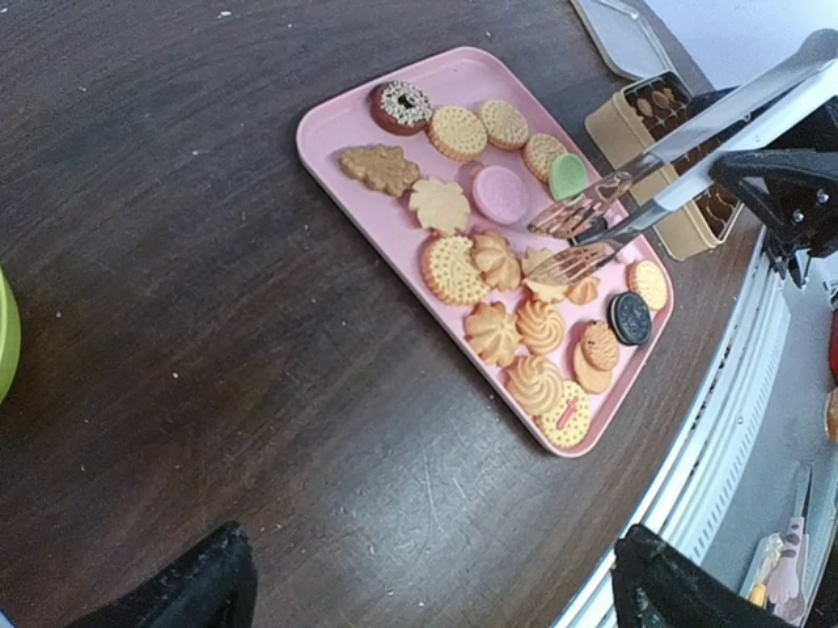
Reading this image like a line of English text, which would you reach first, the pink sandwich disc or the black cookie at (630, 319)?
the pink sandwich disc
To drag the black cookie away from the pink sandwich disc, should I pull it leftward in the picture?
no
